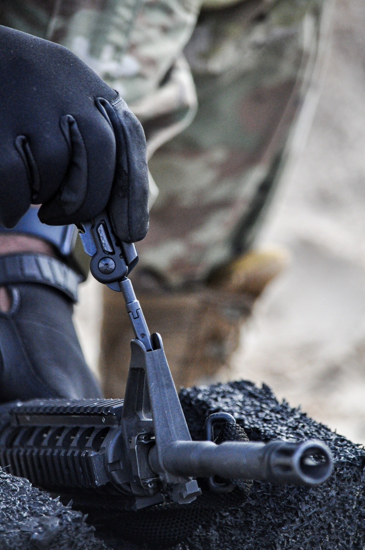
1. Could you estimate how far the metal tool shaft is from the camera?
The depth is 57 cm.
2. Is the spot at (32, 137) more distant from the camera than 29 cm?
yes
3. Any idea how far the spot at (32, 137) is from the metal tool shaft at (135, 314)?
roughly 12 cm
